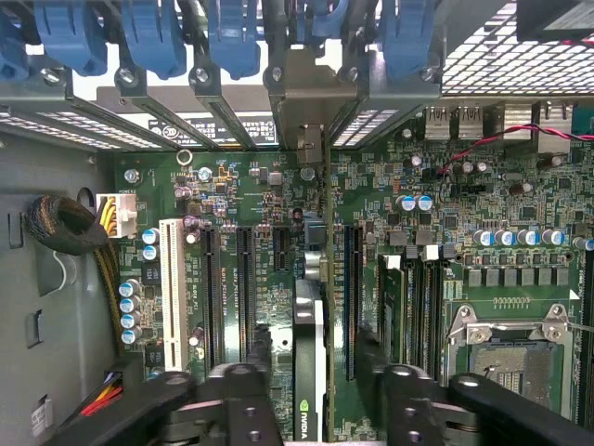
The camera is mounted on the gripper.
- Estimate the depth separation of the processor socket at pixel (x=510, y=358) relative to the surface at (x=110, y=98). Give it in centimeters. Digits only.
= 10.8
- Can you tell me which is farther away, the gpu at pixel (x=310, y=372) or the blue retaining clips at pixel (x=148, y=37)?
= gpu
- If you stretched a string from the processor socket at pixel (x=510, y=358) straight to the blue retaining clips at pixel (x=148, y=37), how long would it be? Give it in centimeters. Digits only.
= 24.3
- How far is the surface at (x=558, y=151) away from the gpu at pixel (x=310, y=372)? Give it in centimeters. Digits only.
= 16.3
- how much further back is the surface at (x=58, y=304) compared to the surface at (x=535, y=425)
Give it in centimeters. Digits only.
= 9.1
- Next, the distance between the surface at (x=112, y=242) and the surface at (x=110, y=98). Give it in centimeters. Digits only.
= 11.9
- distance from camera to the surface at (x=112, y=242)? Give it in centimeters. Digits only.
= 20.7
